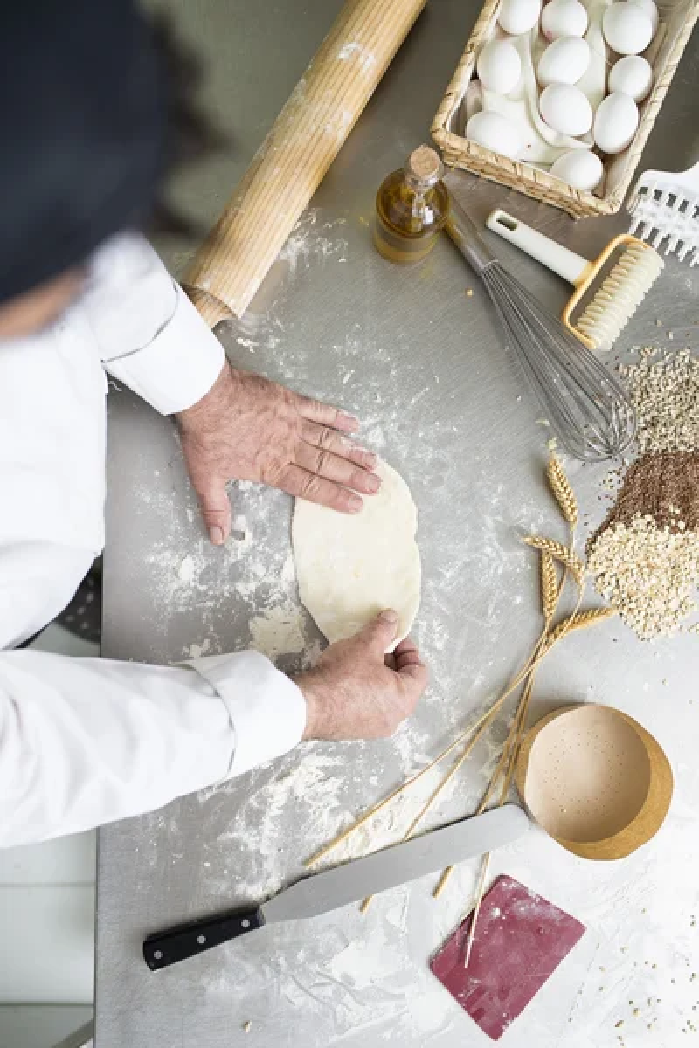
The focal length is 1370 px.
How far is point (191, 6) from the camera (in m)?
1.327
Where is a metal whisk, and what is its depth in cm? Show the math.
Location: (551, 357)
Endpoints: (453, 199), (617, 455)
Apparent size = sqrt((617 - 453)^2 + (455 - 199)^2) = 304 px
Physical size: about 27.3 cm
Depth = focal length * physical size / apparent size = 1370 * 27.3 / 304 = 123.0 cm
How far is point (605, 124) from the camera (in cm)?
116.6
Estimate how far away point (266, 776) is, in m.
1.197
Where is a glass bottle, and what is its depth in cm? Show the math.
Location: (411, 208)
Endpoints: (395, 261), (429, 147)
Apparent size = sqrt((429 - 395)^2 + (261 - 147)^2) = 119 px
Physical size: about 10.2 cm
Depth = focal length * physical size / apparent size = 1370 * 10.2 / 119 = 117.4 cm
